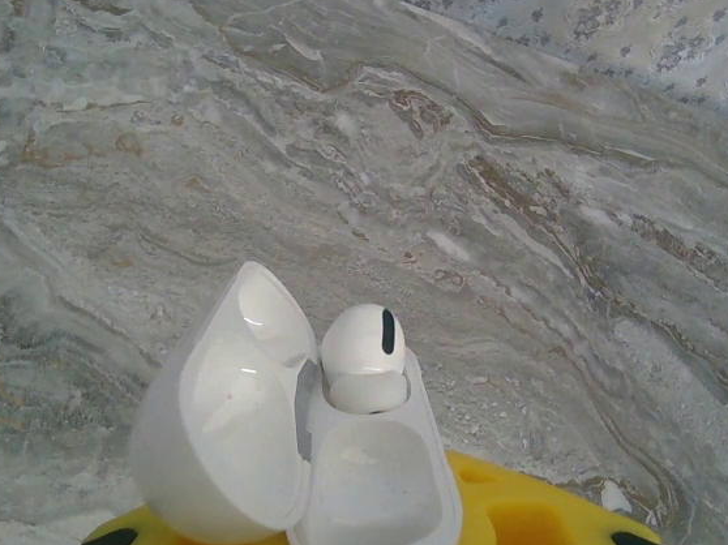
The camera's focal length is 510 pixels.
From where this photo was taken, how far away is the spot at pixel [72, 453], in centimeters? Looking through the camera, the spot at pixel [72, 453] is about 20.2 cm away.
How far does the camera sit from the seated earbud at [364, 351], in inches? In camera coordinates, the seated earbud at [364, 351] has a depth of 3.2 in.
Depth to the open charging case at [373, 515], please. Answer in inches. The distance from the camera to the open charging case at [373, 515] is 2.5 in.
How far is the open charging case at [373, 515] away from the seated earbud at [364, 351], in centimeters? The 3D distance between the open charging case at [373, 515] and the seated earbud at [364, 351] comes to 2.6 cm.
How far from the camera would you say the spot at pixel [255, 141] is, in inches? The spot at pixel [255, 141] lies at roughly 12.3 in from the camera.
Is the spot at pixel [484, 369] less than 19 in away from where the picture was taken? yep
